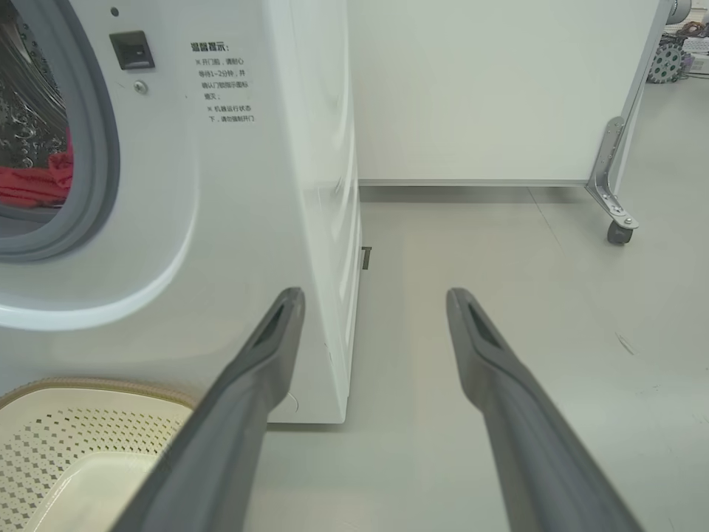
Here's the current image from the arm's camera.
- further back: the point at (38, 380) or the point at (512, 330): the point at (512, 330)
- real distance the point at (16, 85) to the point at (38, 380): 42 cm
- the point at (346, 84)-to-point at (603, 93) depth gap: 22 cm
